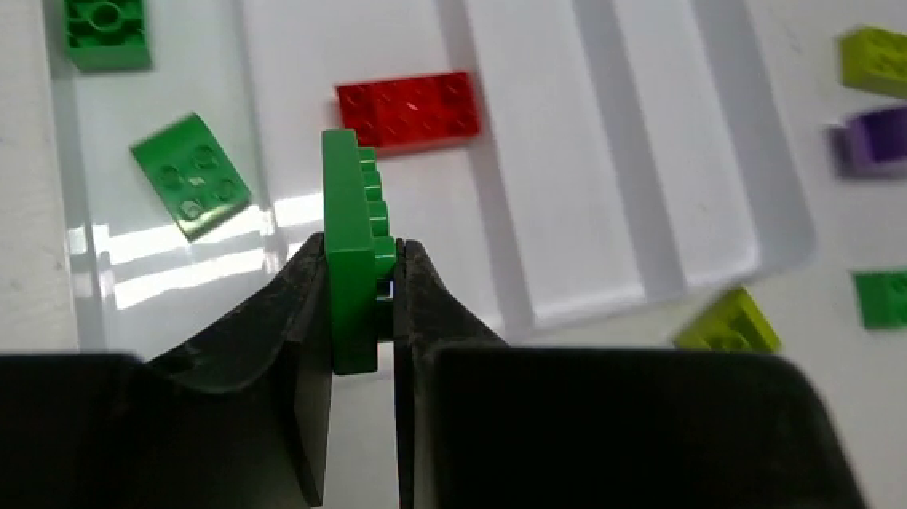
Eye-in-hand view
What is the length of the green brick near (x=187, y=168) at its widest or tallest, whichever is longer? Best guess, 45 mm.
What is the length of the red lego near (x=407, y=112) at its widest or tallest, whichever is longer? Best guess, 63 mm.
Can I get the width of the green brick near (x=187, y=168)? The green brick near (x=187, y=168): about 30 mm.
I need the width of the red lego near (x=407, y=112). It's about 33 mm across.
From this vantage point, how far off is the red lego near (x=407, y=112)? Somewhere near 284 mm.
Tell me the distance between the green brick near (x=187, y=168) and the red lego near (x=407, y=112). Approximately 98 mm.
